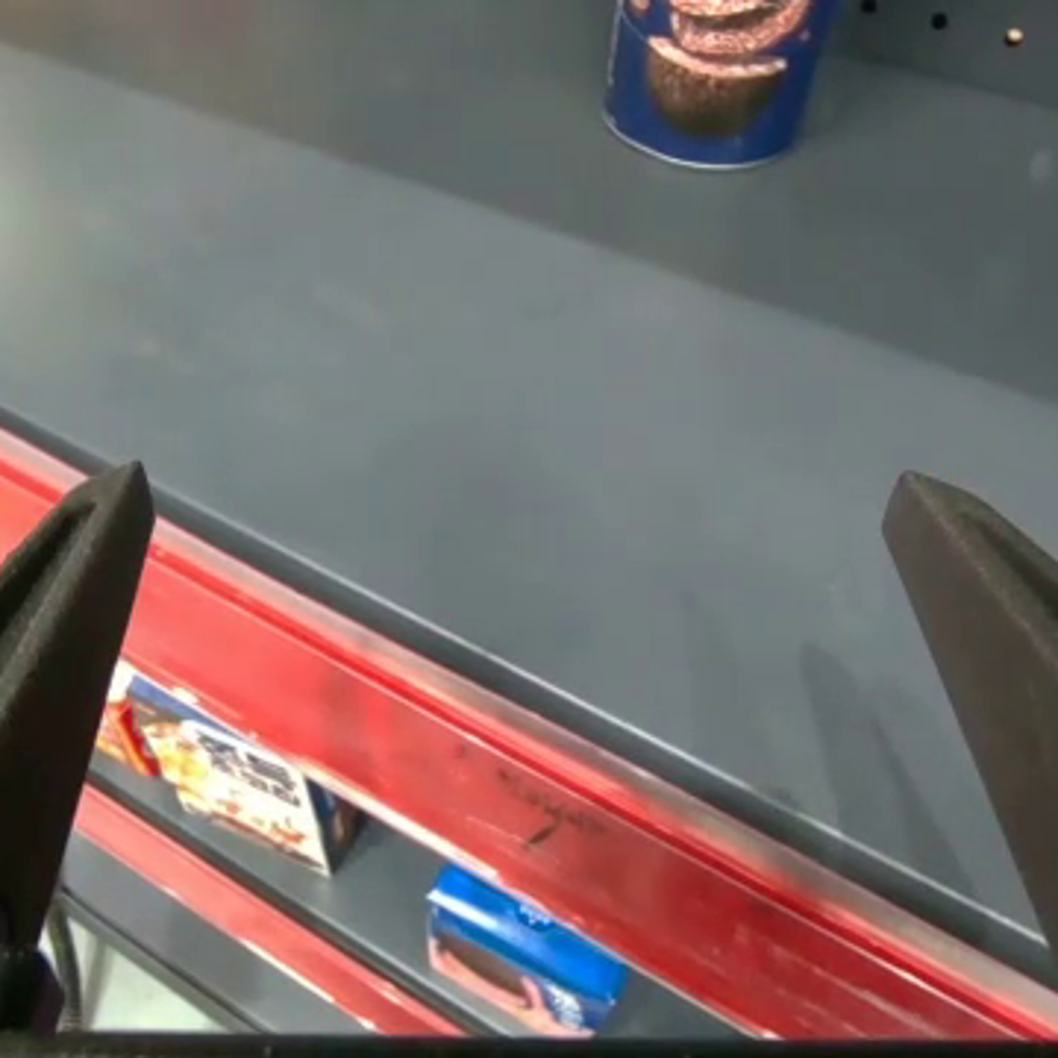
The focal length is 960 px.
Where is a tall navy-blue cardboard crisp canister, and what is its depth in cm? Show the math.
Pixel: (712, 57)
Endpoints: (609, 83), (809, 83)
Apparent size = 809 - 609 = 200 px
Actual size ≈ 6.2 cm
Distance from the camera = focal length × actual size / apparent size = 960 × 6.2 / 200 = 29.8 cm
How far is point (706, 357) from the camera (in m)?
0.25
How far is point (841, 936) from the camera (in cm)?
17.0
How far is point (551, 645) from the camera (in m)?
0.20
